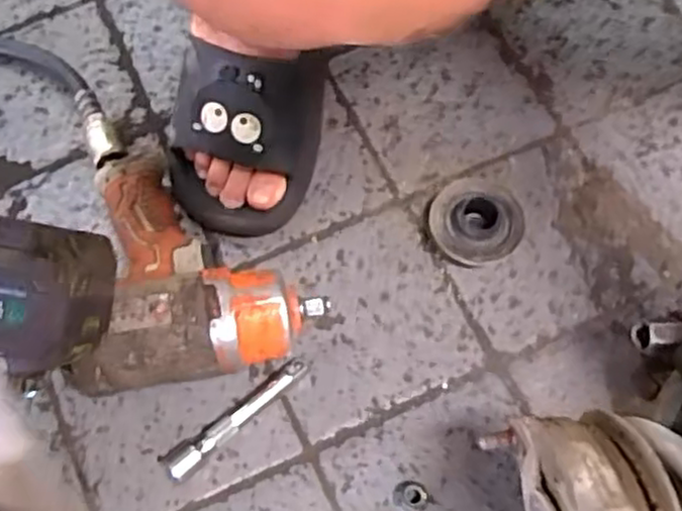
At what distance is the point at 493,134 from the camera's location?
2.081 feet

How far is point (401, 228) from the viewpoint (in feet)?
1.947

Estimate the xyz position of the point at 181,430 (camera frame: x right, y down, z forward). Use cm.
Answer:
(-11.6, 12.8, 52.5)

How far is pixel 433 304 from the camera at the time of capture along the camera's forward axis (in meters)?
0.566

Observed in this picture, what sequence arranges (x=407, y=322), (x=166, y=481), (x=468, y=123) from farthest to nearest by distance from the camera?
(x=468, y=123) → (x=407, y=322) → (x=166, y=481)

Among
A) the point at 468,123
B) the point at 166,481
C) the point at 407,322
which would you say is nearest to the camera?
the point at 166,481

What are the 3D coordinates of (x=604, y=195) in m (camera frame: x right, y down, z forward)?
(0.213, -0.047, 0.614)

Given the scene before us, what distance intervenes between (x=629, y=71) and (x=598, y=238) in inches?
6.59

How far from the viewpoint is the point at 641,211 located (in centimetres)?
60.6

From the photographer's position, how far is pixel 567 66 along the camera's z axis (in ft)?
2.181

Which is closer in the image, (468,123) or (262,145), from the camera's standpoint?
(262,145)

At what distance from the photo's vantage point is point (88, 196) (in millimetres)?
600

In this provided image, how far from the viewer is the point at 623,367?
1.798 feet

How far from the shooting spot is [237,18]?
0.249 meters

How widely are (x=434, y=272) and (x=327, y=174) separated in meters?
0.121

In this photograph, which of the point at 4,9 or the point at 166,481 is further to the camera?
the point at 4,9

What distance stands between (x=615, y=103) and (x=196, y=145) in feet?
1.165

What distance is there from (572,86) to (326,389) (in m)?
0.340

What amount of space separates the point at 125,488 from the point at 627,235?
42.9 centimetres

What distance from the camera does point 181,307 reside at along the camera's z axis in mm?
485

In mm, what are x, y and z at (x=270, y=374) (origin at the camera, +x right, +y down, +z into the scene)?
(-53, 89, 542)

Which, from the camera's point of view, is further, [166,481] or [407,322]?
[407,322]

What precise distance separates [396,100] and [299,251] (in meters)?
0.163
